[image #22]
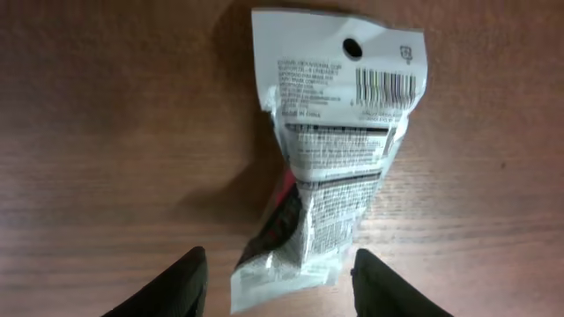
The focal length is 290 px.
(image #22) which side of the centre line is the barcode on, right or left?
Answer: right
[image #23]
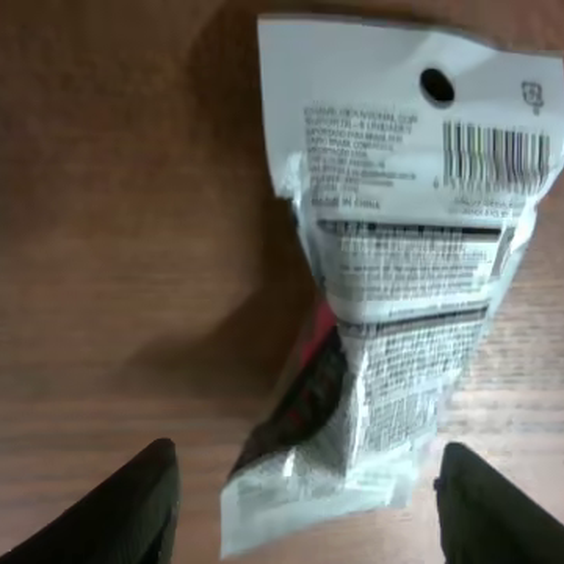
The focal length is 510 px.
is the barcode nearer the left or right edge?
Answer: right
